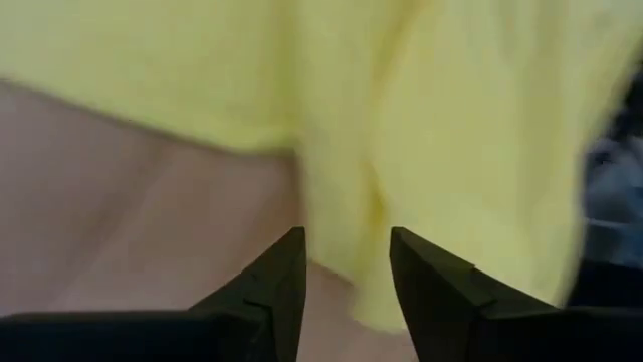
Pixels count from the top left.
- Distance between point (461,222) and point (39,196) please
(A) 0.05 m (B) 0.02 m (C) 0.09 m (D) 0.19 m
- D
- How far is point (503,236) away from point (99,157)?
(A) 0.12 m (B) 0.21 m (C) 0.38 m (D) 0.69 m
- B
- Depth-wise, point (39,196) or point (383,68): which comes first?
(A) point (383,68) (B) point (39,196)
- B
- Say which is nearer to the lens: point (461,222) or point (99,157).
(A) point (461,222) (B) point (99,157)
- B
